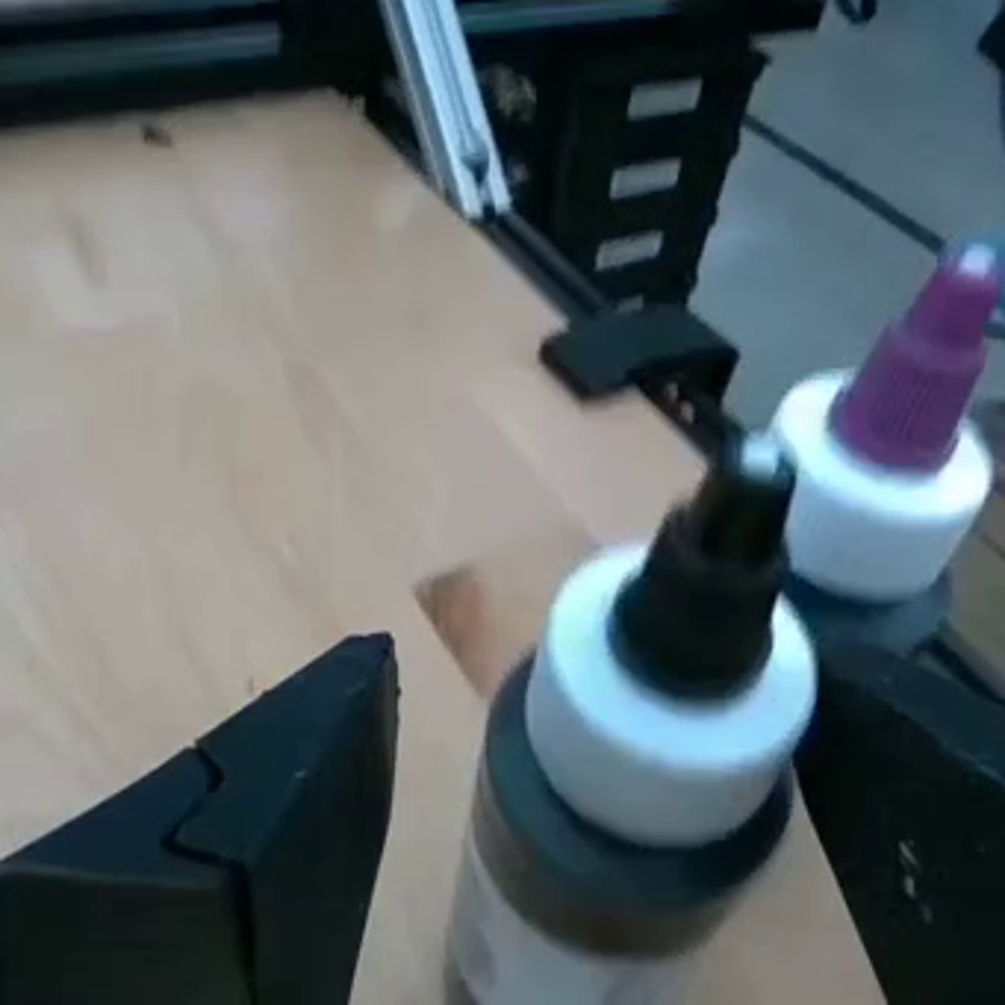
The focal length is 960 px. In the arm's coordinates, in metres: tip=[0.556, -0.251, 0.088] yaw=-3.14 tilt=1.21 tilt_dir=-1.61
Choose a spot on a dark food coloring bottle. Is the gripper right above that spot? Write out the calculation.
Dark food coloring bottle: at (643, 717)
Where the gripper would land: (584, 653)
Error right in the image: about 0.001 m
Error up in the image: about -0.021 m
Image right, in the arm's axes = (cos(yaw), sin(yaw)) = (cos(-3.14), sin(-3.14)) = (-1.000, -0.002)
Image up, in the arm's axes = (-sin(yaw), cos(yaw)) = (0.002, -1.000)
Move = error right * image right + error up * image up = 0.001 * (-1.000, -0.002) + (-0.021) * (0.002, -1.000) = (-0.001, 0.021) m
New position = tip + move = (0.556, -0.251) + (-0.001, 0.021) = (0.555, -0.230) m
Distance to move = sqrt((-0.001)^2 + 0.021^2) = 0.021 m
Lined up (within 0.02 m)? 0.021 >= 0.02, so no
